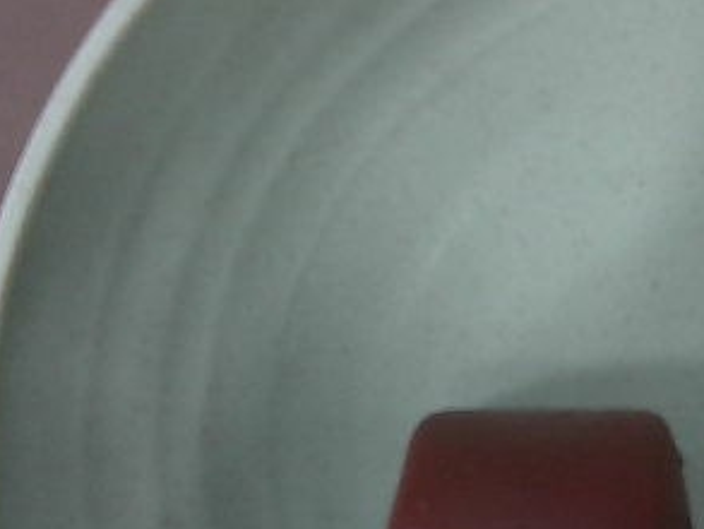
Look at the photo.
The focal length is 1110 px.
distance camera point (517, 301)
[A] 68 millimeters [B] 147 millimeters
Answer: B
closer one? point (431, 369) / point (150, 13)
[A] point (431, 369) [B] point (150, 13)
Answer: B
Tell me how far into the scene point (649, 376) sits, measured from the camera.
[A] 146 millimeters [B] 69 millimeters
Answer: A
